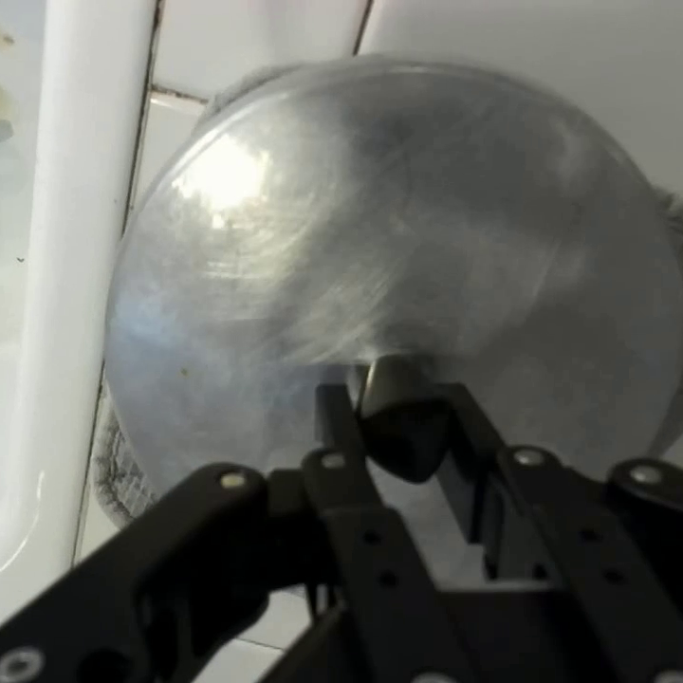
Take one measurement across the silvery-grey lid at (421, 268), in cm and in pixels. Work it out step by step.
Actual size ≈ 13.8 cm
Edges: (113, 281), (675, 258)
Size in the image = √((675 − 113)² + (281 − 258)²) = 562 px
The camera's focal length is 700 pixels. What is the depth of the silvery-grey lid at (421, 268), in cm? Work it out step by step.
Depth = focal length × actual size / size in the image = 700 × 13.8 / 562 = 17.2 cm
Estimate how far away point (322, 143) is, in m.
0.158
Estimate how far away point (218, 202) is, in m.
0.166
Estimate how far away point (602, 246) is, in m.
0.165
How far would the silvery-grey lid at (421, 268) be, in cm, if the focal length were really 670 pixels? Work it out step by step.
Depth = focal length × actual size / size in the image = 670 × 13.8 / 562 = 16.5 cm
